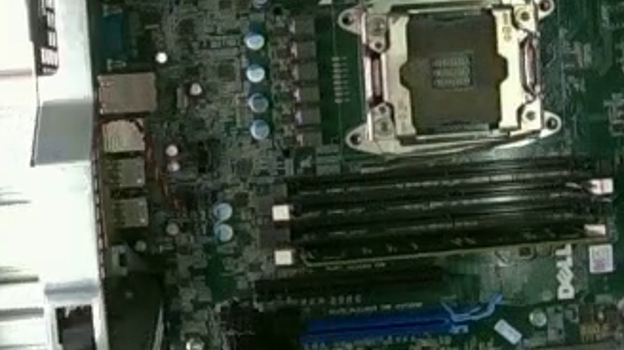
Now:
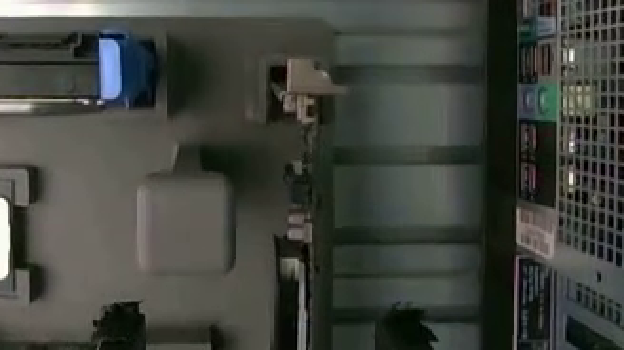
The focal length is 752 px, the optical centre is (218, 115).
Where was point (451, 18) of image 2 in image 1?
hidden
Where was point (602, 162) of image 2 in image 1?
hidden
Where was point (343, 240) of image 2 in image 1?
out of view
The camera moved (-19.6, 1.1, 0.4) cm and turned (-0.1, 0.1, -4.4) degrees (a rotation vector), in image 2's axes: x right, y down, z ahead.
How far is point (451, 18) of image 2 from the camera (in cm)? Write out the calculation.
In image 1: hidden, so can't triangulate
Depth ≈ 36.2 cm
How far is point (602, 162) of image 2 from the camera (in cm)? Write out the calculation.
In image 1: hidden, so can't triangulate
Depth ≈ 27.8 cm
